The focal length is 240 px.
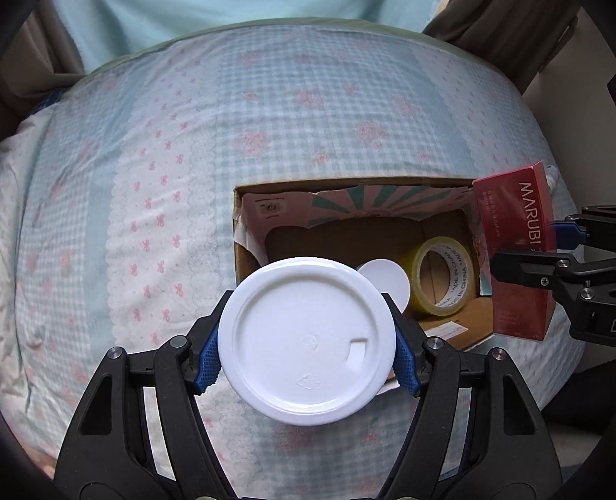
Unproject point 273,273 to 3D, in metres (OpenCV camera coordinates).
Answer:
(-0.013, 0.015, 0.091)

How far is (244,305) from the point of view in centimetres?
8.6

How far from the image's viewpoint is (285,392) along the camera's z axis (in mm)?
74

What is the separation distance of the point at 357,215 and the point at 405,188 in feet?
0.242

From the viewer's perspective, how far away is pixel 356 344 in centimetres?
8.3

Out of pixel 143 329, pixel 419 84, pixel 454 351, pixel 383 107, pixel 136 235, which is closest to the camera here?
pixel 454 351

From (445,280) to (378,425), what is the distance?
0.717 feet

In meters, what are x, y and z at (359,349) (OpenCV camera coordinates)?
(0.019, 0.044, 0.082)

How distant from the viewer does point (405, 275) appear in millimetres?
239

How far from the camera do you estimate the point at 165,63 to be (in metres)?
0.334

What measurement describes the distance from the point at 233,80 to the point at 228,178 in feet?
0.657

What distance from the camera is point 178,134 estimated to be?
0.985ft

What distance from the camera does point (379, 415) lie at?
23.1cm

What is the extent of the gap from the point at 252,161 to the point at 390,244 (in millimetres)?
208

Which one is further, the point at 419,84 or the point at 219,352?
the point at 419,84

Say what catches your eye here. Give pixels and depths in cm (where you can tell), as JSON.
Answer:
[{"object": "red box", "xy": [513, 218]}, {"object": "white jar", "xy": [308, 340], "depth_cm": 8.3}, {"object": "bed", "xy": [192, 134], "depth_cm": 30.2}, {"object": "small white round lid", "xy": [386, 279], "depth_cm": 23.6}, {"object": "cardboard box", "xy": [246, 239], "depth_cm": 18.7}]

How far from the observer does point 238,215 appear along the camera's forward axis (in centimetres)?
18.0

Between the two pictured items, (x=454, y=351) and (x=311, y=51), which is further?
(x=311, y=51)
